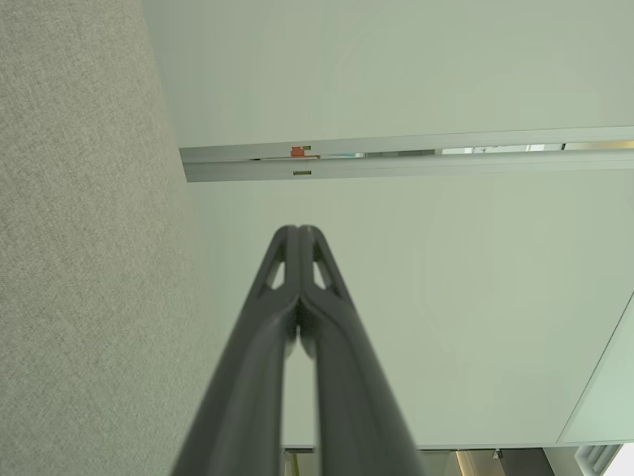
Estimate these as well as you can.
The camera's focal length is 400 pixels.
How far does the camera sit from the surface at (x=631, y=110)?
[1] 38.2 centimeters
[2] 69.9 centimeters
2
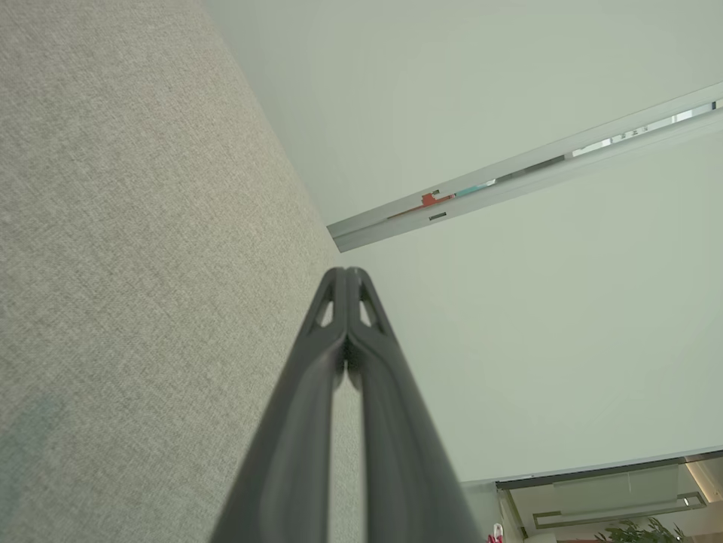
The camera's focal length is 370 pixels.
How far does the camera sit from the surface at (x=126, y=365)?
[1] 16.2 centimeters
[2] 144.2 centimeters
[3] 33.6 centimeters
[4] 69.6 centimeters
1
